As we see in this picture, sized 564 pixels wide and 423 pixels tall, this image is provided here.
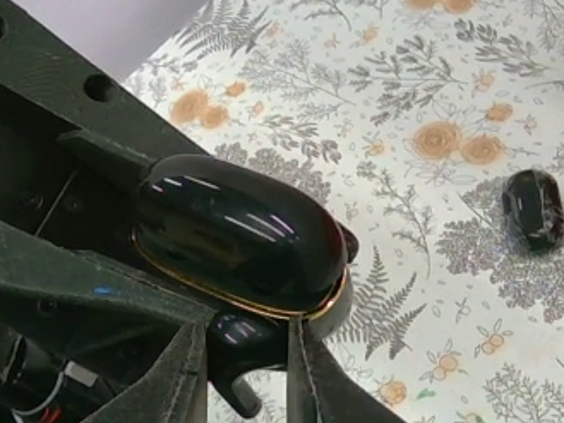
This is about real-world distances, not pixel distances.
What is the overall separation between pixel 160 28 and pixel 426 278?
1.698 ft

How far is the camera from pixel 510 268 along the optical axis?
1.628 ft

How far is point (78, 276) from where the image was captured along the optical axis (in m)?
0.162

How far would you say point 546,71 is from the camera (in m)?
0.576

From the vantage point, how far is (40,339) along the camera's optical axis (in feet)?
0.619

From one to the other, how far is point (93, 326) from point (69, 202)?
0.041 metres

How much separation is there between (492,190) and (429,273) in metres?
0.084

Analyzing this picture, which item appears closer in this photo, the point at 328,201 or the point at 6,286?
the point at 6,286

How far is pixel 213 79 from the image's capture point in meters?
0.741

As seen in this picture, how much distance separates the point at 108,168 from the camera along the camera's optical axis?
0.622 ft

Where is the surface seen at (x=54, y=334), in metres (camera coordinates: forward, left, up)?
(0.187, 0.065, -0.035)

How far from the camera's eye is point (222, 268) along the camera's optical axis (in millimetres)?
150

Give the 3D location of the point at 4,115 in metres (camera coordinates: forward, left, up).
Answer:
(0.188, 0.078, 0.027)

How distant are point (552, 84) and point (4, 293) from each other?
0.513 meters

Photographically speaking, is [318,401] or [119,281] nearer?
[318,401]

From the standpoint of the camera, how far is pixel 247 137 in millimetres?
672

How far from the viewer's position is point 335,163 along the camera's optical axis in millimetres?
612

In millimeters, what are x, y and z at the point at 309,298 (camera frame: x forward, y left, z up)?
(145, -6, -19)

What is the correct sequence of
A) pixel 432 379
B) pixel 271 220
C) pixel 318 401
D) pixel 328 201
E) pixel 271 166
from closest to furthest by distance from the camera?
pixel 318 401 < pixel 271 220 < pixel 432 379 < pixel 328 201 < pixel 271 166

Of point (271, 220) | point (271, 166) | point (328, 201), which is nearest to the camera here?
point (271, 220)

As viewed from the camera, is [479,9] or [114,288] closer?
[114,288]

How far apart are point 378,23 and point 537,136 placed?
21.8cm

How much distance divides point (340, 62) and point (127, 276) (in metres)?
0.549
